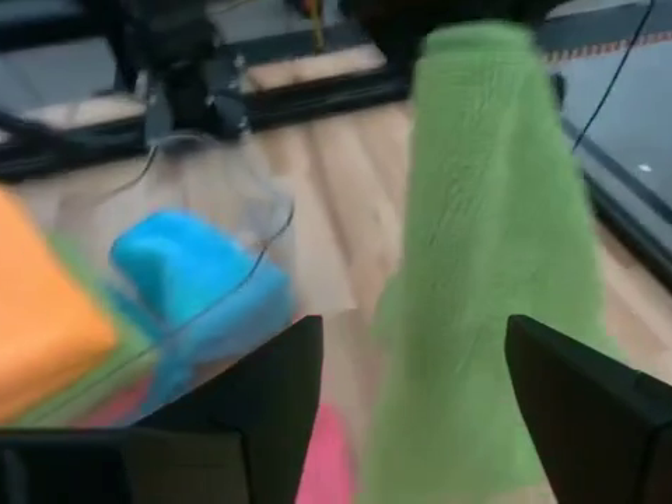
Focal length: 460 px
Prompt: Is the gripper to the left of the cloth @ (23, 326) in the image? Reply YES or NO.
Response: NO

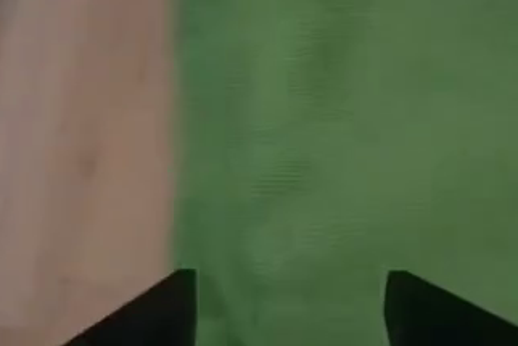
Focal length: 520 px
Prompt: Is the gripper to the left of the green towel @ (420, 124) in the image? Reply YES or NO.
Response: YES

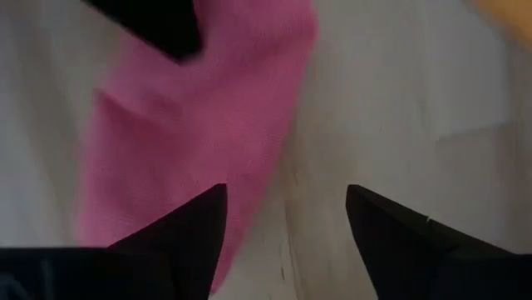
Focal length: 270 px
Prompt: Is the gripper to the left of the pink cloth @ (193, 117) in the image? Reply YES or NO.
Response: NO

